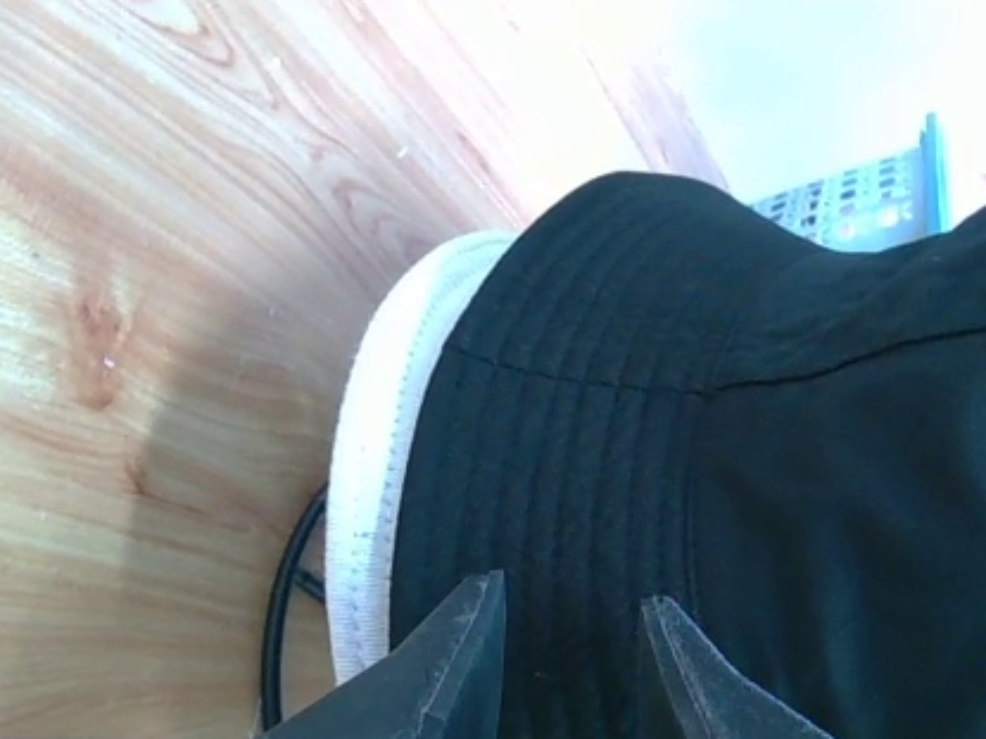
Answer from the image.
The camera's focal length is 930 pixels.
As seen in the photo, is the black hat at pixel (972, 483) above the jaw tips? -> yes
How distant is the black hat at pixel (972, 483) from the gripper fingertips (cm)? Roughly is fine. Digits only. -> 7
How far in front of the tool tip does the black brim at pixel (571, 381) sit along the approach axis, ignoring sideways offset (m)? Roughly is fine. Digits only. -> 0.05
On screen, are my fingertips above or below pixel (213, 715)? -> above
